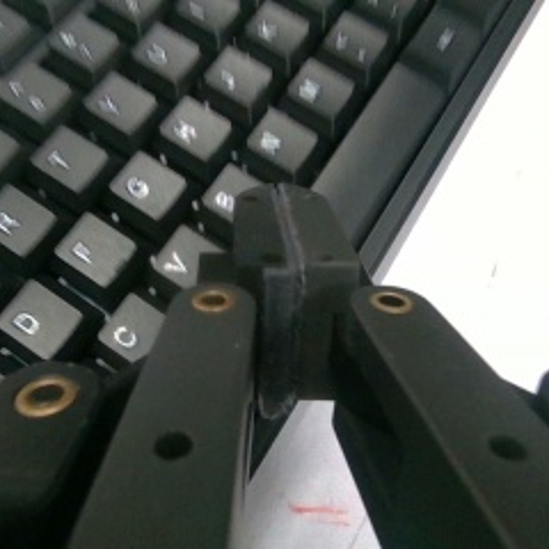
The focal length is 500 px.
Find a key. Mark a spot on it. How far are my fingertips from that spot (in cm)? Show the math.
Where the fingertips would meet: pixel (262, 252), depth ≈ 10.8 cm
Key: pixel (92, 264), depth ≈ 10.7 cm
Ahead = object depth - fingertip depth = 10.7 - 10.8 = -0.1 cm
Right of the fingertips ≈ -3.7 cm
Down from the fingertips ≈ 0.2 cm
Distance = sqrt(ahead^2 + right^2 + down^2) = sqrt((-0.1)^2 + (-3.7)^2 + 0.2^2) = 3.7 cm
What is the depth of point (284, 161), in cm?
11.8
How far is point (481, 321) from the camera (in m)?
0.128
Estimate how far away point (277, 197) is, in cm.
9.7
